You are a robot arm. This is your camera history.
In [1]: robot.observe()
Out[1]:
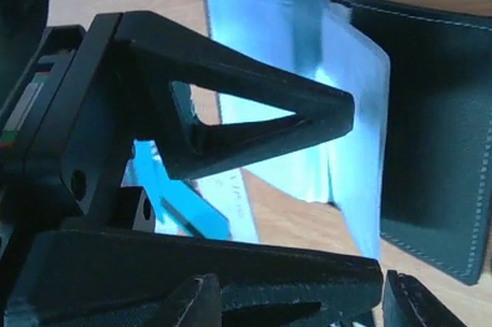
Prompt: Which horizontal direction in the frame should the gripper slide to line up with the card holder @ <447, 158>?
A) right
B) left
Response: A)

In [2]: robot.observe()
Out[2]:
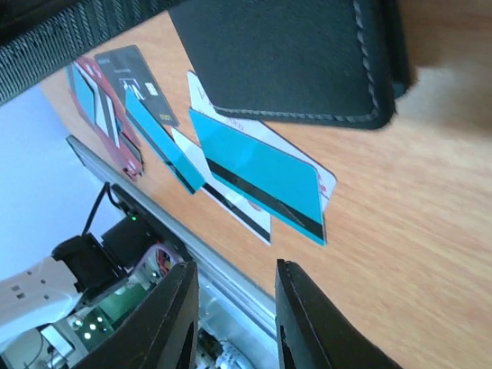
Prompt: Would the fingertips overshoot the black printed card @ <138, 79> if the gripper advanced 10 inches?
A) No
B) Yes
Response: B)

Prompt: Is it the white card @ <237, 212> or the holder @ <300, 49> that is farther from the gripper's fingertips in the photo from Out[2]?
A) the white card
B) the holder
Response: A)

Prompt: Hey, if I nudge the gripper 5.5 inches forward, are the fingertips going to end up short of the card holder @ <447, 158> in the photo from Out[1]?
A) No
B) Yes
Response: A)

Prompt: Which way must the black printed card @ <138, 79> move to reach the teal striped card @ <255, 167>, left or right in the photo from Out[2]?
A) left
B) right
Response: B)

